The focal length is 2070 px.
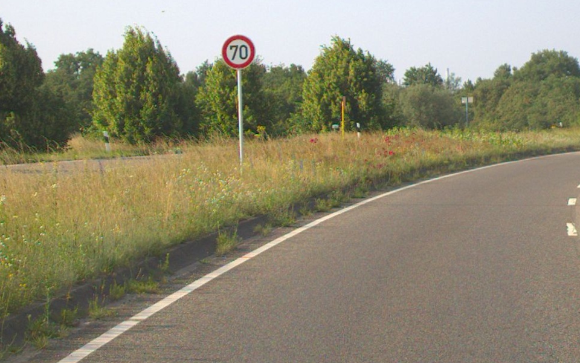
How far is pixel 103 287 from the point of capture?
17.1 meters

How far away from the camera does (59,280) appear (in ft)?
53.1

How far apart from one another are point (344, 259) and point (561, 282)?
3.52 meters

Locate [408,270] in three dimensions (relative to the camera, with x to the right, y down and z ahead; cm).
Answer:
(120, 89, 2093)

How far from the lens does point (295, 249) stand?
2381 centimetres

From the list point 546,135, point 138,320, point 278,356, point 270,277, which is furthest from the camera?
point 546,135

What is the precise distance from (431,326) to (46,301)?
2.86 meters

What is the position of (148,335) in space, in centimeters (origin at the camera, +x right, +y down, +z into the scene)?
(-99, 107, 1456)

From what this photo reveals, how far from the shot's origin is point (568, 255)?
23.2m

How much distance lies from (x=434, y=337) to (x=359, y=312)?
6.53 ft

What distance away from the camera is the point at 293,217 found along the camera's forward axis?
2863 centimetres

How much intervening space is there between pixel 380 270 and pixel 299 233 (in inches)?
245

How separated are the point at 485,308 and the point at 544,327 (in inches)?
53.4

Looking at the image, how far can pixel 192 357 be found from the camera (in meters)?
13.4

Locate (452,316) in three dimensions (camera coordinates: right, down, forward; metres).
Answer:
(1.27, 1.05, 16.25)

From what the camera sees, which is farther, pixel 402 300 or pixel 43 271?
pixel 402 300

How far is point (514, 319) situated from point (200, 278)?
451 centimetres

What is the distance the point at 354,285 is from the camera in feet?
63.1

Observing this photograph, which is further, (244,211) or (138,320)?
(244,211)

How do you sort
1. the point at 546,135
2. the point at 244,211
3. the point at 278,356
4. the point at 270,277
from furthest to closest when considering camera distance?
1. the point at 546,135
2. the point at 244,211
3. the point at 270,277
4. the point at 278,356

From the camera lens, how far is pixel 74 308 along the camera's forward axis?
15.5m

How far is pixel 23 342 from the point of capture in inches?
541

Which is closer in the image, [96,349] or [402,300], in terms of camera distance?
[96,349]
